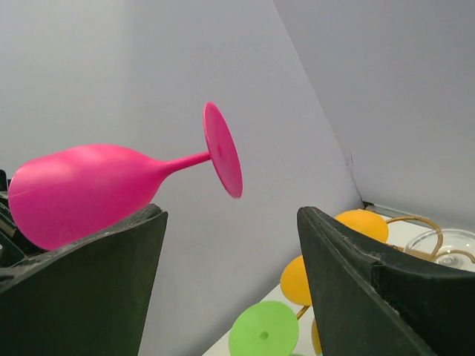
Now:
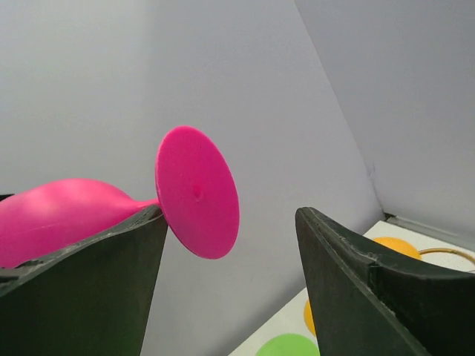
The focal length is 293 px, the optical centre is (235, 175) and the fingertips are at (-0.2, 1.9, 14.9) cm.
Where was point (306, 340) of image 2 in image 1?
[283, 305]
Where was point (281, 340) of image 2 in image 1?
[261, 307]
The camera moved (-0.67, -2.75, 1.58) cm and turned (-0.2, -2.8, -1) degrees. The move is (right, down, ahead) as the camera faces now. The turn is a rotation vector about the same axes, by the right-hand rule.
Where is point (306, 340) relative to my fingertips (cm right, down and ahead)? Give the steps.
Same point in image 1: (283, 305)
Lens distortion: small
Corrected for the turn = (283, 305) rotated by (0.2, 2.8, 1) degrees = (295, 306)
Disparity in y = 306 - 340 = -34 px
Pixels from centre = 306 - 175 = 131 px
Depth = (focal length × move down - pixels from centre × move ahead) / disparity = (293 × (-2.75) - 131 × 1.58) / (-34) = (-805.75 - 206.98) / (-34) = -1012.73 / (-34) = 29.8 cm
Right of the camera ≈ 7.3 cm
Down from the camera ≈ 17.0 cm
Offset = (right, down, depth) - fingertips = (7.3, 17.0, 29.8) - (-0.2, 1.9, 14.9) = (7.5, 15.1, 14.9) cm
Between the fingers? no
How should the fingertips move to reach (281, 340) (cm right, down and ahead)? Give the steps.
Same point in image 1: (261, 307)
Lens distortion: small
Corrected for the turn = (261, 307) rotated by (0.2, 2.8, 1) degrees = (273, 307)
Disparity in y = 307 - 340 = -33 px
Pixels from centre = 307 - 175 = 132 px
Depth = (focal length × move down - pixels from centre × move ahead) / disparity = (293 × (-2.75) - 132 × 1.58) / (-33) = (-805.75 - 208.56) / (-33) = -1014.31 / (-33) = 30.7 cm
Right of the camera ≈ 4.9 cm
Down from the camera ≈ 17.5 cm
Offset = (right, down, depth) - fingertips = (4.9, 17.5, 30.7) - (-0.2, 1.9, 14.9) = (5.1, 15.6, 15.8) cm
Between the fingers? no
